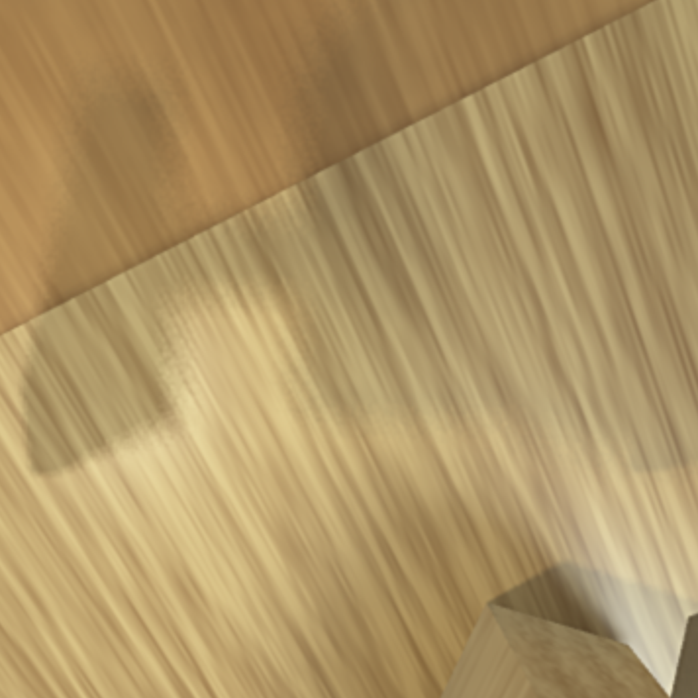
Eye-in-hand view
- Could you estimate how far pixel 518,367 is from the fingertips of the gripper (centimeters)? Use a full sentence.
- The gap between the jaw tips and pixel 518,367 is about 6.9 centimeters.
